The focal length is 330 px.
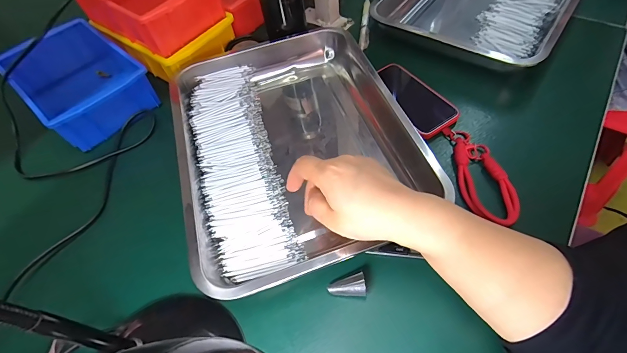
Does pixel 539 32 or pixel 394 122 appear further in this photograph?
pixel 539 32

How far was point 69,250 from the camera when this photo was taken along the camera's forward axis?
375 mm

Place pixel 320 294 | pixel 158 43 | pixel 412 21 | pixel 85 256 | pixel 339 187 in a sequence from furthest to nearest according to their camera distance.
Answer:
pixel 412 21, pixel 158 43, pixel 85 256, pixel 320 294, pixel 339 187

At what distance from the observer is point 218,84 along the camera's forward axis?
477 mm

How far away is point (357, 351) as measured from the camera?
0.29m

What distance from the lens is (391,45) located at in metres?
0.54

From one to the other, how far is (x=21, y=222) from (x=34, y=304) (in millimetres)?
156

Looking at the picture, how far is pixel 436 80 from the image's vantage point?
1.744ft

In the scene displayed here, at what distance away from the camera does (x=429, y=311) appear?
0.30 m

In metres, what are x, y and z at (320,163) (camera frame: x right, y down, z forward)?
(0.006, -0.011, 0.284)

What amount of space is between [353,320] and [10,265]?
399 millimetres

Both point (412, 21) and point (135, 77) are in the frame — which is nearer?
point (135, 77)

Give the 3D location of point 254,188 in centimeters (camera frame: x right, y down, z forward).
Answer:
(-6.4, 1.3, 37.0)

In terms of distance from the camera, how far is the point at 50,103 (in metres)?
0.50

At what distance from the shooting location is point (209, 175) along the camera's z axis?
38.3 centimetres

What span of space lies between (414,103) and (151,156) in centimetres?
36.1

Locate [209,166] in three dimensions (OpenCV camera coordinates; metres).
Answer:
(-0.119, -0.011, 0.390)

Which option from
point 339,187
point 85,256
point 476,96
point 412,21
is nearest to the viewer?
point 339,187

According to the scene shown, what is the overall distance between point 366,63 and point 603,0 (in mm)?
519

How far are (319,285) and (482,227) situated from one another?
0.16 metres

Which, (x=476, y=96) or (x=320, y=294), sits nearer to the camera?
(x=320, y=294)

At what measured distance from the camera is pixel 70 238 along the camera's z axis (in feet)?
1.27

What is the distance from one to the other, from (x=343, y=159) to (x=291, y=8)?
1.040 ft
